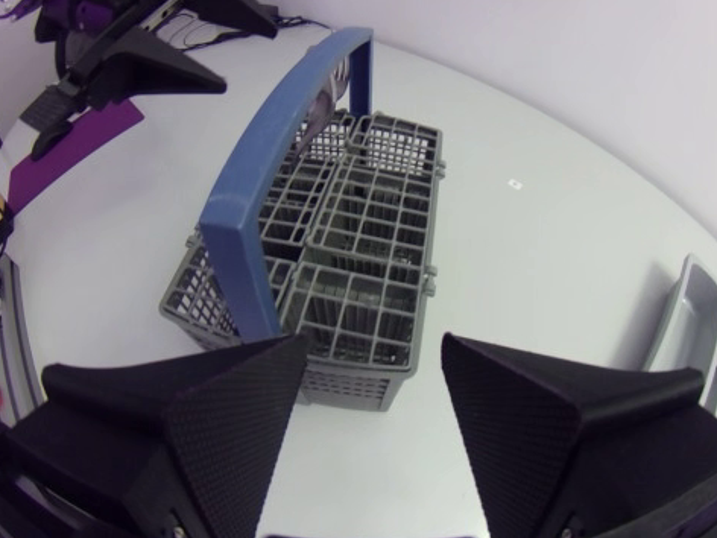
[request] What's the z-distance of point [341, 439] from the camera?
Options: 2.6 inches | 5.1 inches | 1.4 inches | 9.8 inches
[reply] 9.8 inches
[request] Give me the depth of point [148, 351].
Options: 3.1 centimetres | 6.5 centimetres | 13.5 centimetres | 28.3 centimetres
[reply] 28.3 centimetres
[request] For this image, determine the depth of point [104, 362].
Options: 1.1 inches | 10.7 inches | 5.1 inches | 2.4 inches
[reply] 10.7 inches
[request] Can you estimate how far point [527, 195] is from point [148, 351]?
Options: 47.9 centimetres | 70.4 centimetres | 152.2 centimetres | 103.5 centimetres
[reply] 47.9 centimetres
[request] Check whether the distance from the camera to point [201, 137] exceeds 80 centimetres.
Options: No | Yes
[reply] No
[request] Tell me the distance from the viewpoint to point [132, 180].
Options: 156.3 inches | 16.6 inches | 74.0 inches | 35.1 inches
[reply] 16.6 inches
